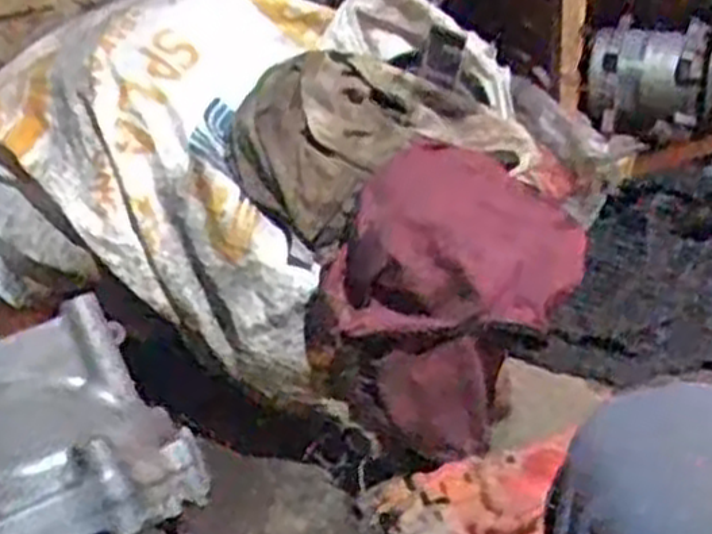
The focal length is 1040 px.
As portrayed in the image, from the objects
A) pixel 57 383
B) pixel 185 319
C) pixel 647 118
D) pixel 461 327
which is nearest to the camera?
pixel 57 383

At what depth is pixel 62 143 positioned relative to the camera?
1.000 metres

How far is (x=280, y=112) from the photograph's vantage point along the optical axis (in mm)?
956

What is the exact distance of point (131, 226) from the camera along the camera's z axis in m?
0.967

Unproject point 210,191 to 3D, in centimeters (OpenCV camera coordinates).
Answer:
(-13.4, -6.9, 95.0)

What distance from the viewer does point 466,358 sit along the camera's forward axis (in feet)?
2.990

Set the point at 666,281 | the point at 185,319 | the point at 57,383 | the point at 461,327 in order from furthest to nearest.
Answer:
1. the point at 666,281
2. the point at 185,319
3. the point at 461,327
4. the point at 57,383

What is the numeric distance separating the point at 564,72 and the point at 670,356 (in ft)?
1.258

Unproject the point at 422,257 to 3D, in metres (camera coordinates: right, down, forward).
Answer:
(0.057, -0.008, 0.890)

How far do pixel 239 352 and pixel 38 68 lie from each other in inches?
14.25

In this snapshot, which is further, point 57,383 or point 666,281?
point 666,281

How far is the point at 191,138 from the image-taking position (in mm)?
959

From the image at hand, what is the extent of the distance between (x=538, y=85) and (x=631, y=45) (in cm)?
12.5

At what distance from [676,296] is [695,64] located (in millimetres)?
269

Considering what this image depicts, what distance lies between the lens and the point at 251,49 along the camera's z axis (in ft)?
3.457

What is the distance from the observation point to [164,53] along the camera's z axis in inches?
40.18

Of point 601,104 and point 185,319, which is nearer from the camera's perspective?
point 185,319

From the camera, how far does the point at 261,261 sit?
931 millimetres

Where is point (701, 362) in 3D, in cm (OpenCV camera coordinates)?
(36.6, 10.1, 110.2)

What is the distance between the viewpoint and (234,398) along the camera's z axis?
39.39 inches

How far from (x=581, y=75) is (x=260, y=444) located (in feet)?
2.012

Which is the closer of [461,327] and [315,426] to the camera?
[461,327]

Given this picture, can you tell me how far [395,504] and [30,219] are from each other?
453 millimetres
